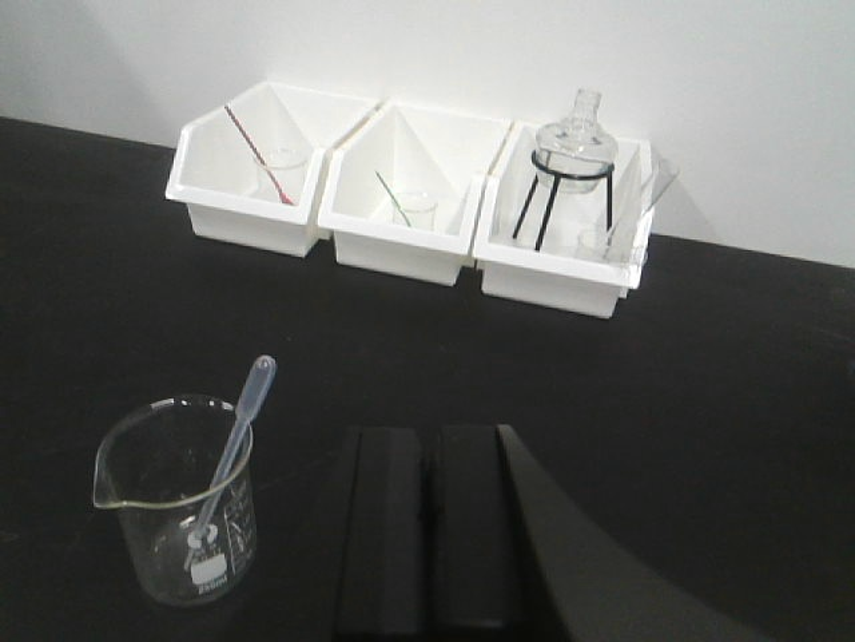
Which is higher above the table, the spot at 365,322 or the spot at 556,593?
The spot at 556,593
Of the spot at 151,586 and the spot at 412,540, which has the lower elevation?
The spot at 151,586
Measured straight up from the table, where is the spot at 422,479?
Approx. 10.7 inches
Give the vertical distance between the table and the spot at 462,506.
Approx. 10.8 inches
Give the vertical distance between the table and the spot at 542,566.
Approx. 11.3 inches
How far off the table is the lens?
Approx. 13.9 inches
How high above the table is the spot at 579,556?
Approx. 11.3 inches
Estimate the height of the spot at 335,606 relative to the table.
Approx. 11.2 inches
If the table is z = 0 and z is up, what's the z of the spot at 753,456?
Approx. 0.0 inches
